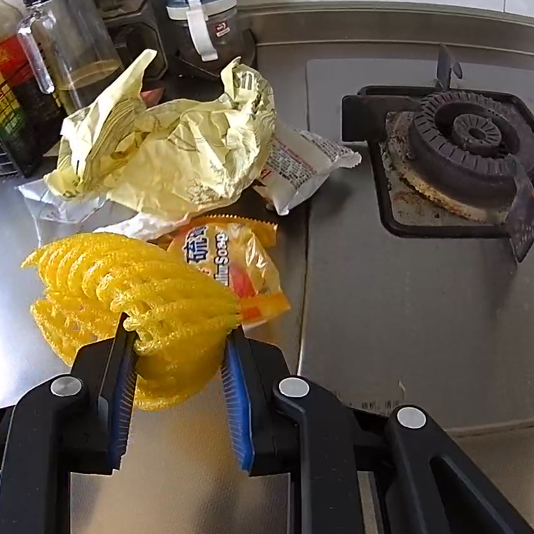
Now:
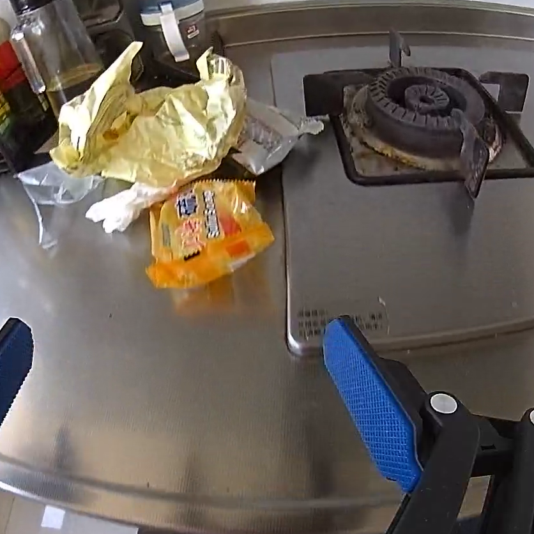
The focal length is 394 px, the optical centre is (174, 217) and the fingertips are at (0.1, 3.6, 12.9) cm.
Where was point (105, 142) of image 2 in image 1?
[112, 162]
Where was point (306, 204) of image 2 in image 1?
[332, 253]
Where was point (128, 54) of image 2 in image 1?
[138, 65]
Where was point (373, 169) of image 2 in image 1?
[411, 214]
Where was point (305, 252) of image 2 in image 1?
[325, 314]
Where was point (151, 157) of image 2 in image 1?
[160, 186]
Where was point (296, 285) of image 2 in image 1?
[310, 357]
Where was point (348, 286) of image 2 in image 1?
[367, 363]
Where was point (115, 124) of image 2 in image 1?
[122, 146]
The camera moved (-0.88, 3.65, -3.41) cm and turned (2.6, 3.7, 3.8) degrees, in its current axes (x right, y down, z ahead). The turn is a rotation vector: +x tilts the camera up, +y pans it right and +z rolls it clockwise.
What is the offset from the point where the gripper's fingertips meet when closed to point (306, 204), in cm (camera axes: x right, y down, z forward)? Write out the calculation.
Same point in image 1: (332, 253)
Lens distortion: small
Without the rotation = (332, 253) rotated by (-2.6, -3.7, -3.8) degrees = (306, 261)
Parallax in y = 261 - 204 = 57 px
Pixels from centre = 261 - 217 = 44 px
Depth = (focal length * move down - pixels from centre * move ahead) / parallax = (394 * 3.65 - 44 * (-3.41)) / 57 = (1438.1 - (-150.04)) / 57 = 1588.14 / 57 = 27.9 cm
Right of the camera ≈ 9.7 cm
Down from the camera ≈ -1.0 cm
Offset = (right, down, depth) - fingertips = (9.7, -1.0, 27.9) - (0.1, 3.6, 12.9) = (9.6, -4.6, 15.0) cm
Is that point where the fingertips would close? no
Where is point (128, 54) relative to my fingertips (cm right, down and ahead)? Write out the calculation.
Same point in image 1: (138, 65)
Lens distortion: too large to triangulate
Estimated depth ≈ 27.1 cm
Right of the camera ≈ -3.4 cm
Down from the camera ≈ -12.0 cm
Offset = (right, down, depth) - fingertips = (-3.4, -12.0, 27.1) - (0.1, 3.6, 12.9) = (-3.5, -15.6, 14.2) cm
Is that point where the fingertips would close? no
